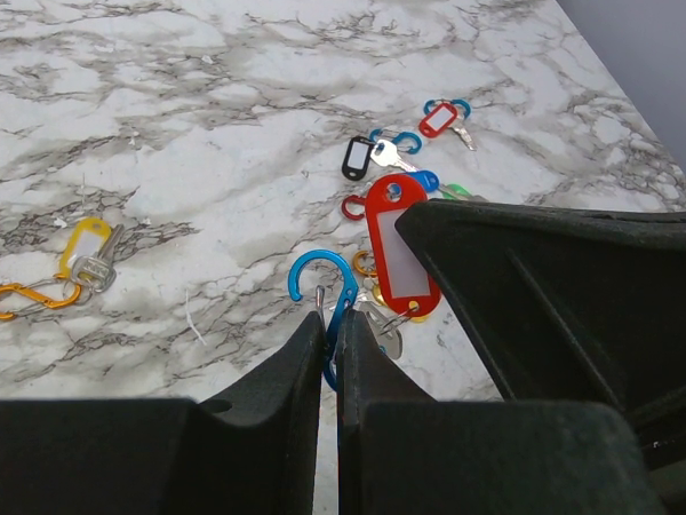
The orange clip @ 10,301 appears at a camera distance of 284 millimetres.
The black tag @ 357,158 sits 403 millimetres from the camera.
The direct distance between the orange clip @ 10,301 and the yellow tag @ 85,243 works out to 55 millimetres.
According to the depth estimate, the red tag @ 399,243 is 148 millimetres from the camera.
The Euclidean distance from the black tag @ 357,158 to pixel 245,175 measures 101 millimetres.
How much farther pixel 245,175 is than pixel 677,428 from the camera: 280 millimetres.
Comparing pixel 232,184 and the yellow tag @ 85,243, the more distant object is pixel 232,184.
